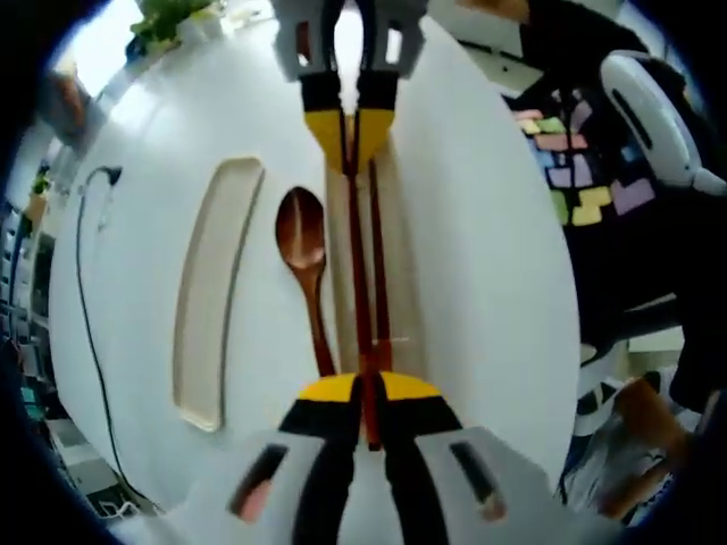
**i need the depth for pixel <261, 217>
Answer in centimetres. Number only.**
17.3

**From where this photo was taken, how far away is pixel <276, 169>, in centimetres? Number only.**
18.3

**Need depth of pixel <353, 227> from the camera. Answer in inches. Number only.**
6.2

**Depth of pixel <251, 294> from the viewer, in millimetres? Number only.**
159

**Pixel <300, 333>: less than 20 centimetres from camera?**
yes

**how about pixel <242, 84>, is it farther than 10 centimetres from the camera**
yes

